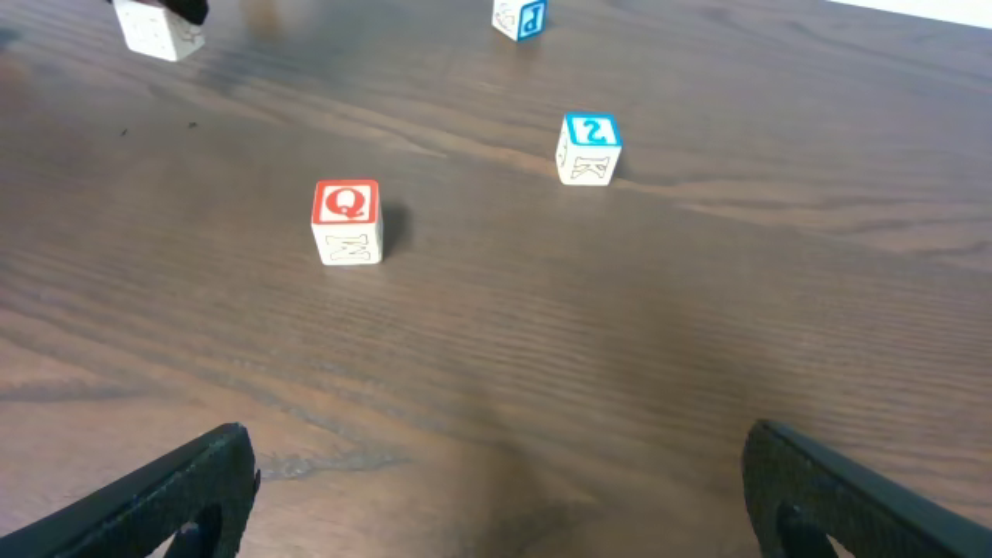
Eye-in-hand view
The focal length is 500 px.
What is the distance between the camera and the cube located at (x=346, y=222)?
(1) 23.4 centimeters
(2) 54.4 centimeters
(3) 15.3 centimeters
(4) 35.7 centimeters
(1) 23.4 centimeters
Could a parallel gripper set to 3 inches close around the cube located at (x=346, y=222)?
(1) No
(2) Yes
(2) Yes
